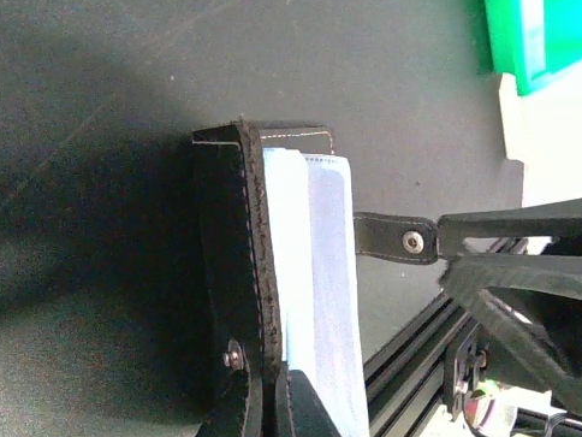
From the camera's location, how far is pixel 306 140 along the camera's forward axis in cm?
19.6

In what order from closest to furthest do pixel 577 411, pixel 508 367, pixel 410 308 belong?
pixel 577 411 → pixel 410 308 → pixel 508 367

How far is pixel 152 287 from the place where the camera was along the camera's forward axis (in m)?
0.14

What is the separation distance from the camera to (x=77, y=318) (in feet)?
0.39

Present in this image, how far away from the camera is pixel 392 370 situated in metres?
0.32

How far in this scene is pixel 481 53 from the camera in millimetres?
422

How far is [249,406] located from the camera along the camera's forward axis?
0.07 metres

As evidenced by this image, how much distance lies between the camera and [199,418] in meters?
0.16

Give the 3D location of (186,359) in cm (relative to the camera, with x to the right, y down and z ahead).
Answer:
(-3.4, 4.6, 15.3)

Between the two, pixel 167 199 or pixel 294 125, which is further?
pixel 294 125

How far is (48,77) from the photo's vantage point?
0.11 m

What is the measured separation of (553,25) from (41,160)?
1.663 ft

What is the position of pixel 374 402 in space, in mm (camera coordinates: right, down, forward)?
(52, 115, 295)

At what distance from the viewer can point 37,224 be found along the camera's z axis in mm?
109

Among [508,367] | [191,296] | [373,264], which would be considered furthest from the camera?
[508,367]

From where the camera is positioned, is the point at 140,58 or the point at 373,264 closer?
the point at 140,58

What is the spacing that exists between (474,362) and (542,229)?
276 mm

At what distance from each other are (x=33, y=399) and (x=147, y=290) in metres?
0.04

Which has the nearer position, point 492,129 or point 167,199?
point 167,199

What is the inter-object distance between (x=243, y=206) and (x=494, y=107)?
43.9cm

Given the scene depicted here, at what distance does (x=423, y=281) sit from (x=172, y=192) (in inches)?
9.64

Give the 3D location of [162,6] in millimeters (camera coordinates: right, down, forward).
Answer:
(-37, -61, 135)

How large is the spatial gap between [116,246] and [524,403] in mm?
839
